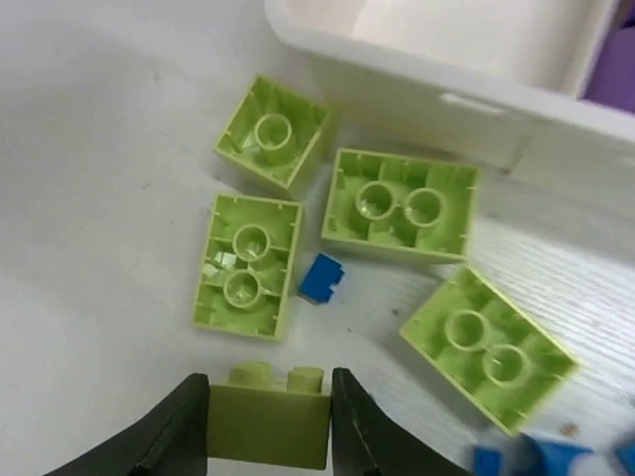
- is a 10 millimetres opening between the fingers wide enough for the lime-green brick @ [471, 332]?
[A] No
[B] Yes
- A
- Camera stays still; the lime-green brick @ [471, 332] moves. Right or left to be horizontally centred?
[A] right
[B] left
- B
